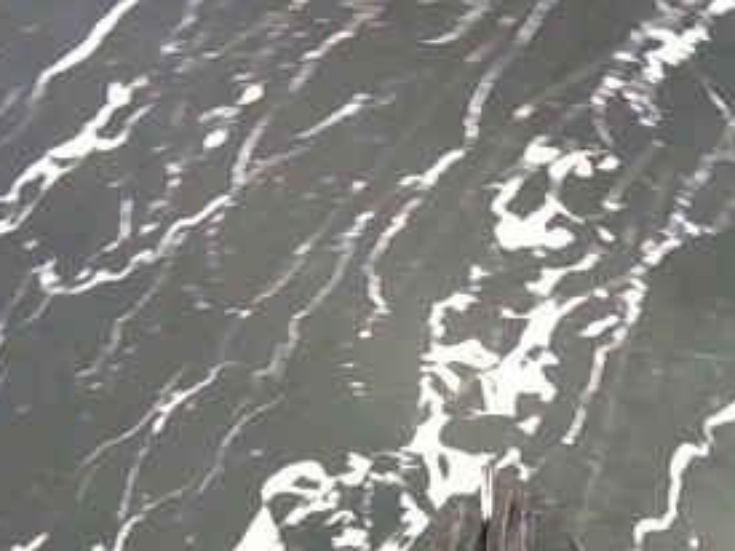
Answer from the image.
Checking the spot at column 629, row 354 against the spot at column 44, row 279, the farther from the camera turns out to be the spot at column 44, row 279.
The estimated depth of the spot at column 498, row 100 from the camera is 374 mm.
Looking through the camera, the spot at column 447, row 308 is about 341 mm away.
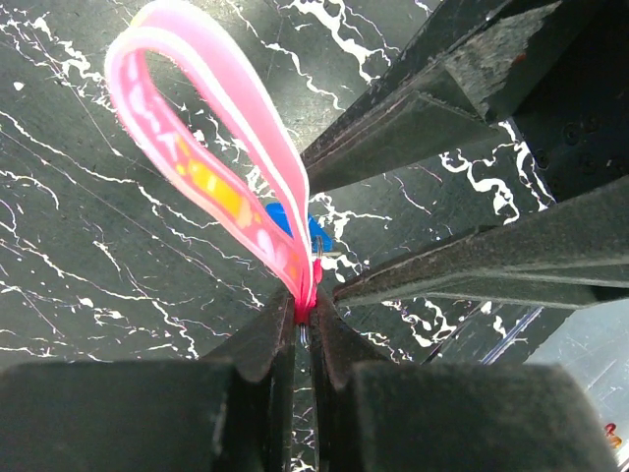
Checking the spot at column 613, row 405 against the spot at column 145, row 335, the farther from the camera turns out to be the spot at column 613, row 405.
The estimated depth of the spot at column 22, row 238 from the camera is 251 mm.
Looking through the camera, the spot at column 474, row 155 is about 335 mm away.
